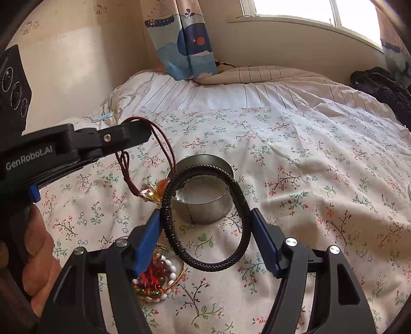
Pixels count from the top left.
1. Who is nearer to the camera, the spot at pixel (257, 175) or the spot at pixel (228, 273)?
The spot at pixel (228, 273).
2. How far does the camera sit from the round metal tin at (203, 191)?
~25.4 cm.
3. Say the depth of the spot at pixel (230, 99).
~58.3 cm.
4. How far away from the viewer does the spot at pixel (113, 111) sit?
~62.2 cm.
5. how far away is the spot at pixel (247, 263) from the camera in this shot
~16.1 cm.
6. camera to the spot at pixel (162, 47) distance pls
~69.0 cm.
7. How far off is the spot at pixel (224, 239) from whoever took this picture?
~19.3 cm.
